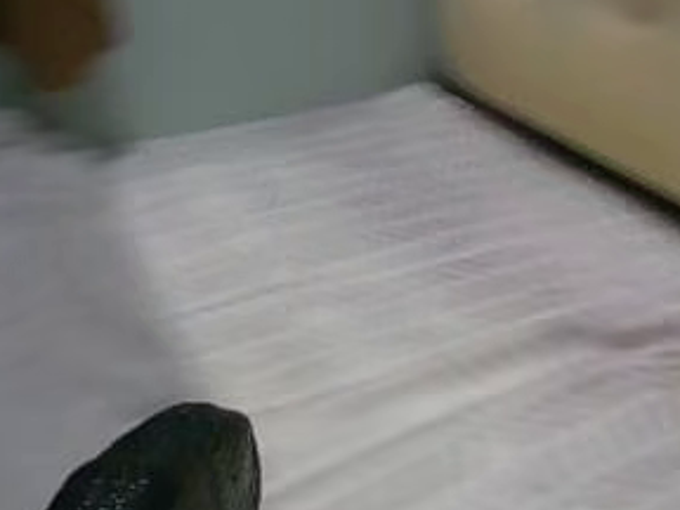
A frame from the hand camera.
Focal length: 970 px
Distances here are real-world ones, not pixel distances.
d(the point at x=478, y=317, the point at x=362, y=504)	203 mm
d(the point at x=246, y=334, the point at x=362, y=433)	142 mm
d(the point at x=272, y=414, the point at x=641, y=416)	227 mm
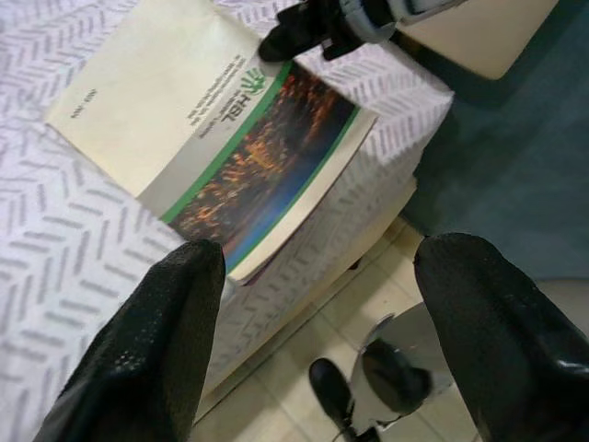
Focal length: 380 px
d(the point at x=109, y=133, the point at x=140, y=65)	79 mm
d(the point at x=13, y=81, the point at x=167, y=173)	224 mm
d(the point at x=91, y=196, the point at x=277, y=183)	173 mm
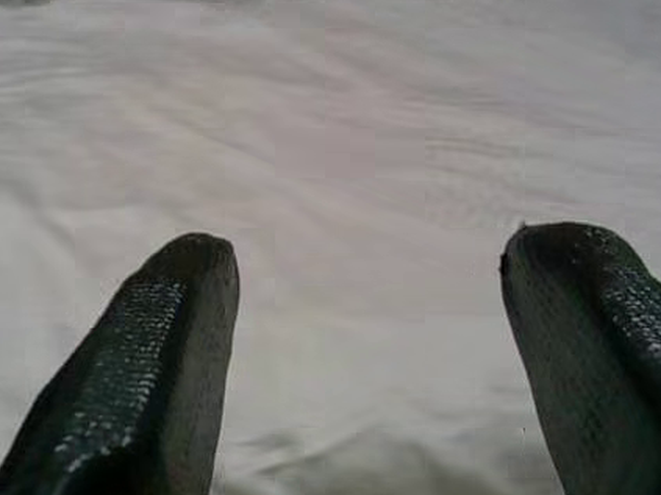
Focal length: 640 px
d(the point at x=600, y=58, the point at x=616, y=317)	905 mm
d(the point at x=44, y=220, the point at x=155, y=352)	591 mm
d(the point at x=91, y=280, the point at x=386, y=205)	280 mm
